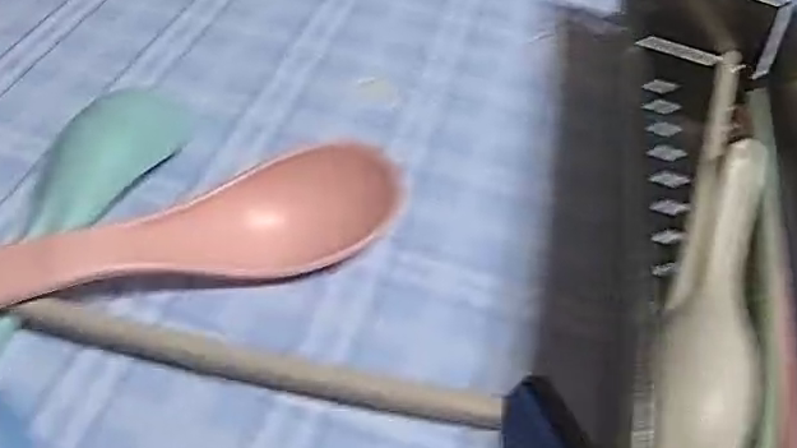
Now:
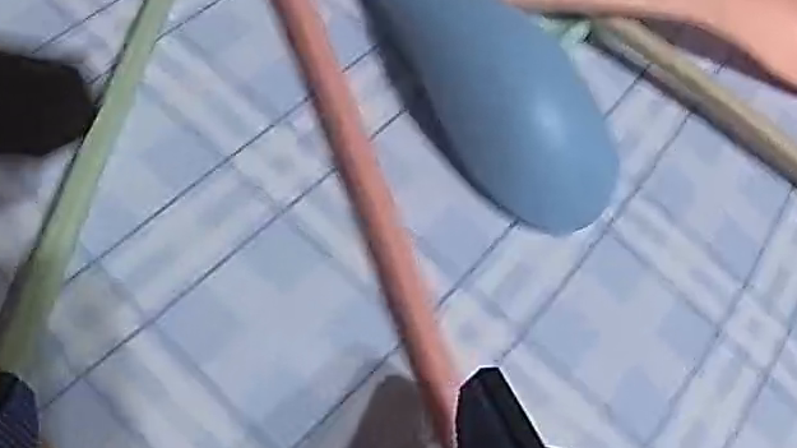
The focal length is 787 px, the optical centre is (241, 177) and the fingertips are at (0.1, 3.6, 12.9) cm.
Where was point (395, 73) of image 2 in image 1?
out of view
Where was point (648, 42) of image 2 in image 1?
[69, 312]
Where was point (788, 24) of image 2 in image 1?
[232, 223]
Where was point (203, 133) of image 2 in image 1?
out of view
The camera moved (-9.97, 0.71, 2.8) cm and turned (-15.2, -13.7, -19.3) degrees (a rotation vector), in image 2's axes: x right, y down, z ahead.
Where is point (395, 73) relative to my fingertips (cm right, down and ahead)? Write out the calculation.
Match in image 1: out of view, so can't triangulate
Depth by eye ≈ 17.8 cm
Right of the camera = (x - centre x) * depth / focal length = (395 - 241) * 17.8 / 787 = 3.5 cm
Down from the camera = (y - centre y) * depth / focal length = (73 - 177) * 17.8 / 787 = -2.4 cm
Offset = (right, down, depth) - fingertips = (3.5, -2.4, 17.8) - (0.1, 3.6, 12.9) = (3.4, -6.0, 4.9) cm
Would closing now pinch that exact spot? no
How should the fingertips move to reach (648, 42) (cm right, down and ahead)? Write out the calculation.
Match in image 1: (69, 312)
Lens distortion: too large to triangulate
Depth by eye ≈ 17.8 cm
Right of the camera ≈ 10.3 cm
Down from the camera ≈ -3.4 cm
Offset = (right, down, depth) - fingertips = (10.3, -3.4, 17.8) - (0.1, 3.6, 12.9) = (10.2, -7.0, 4.9) cm
Would closing now pinch that exact spot? no
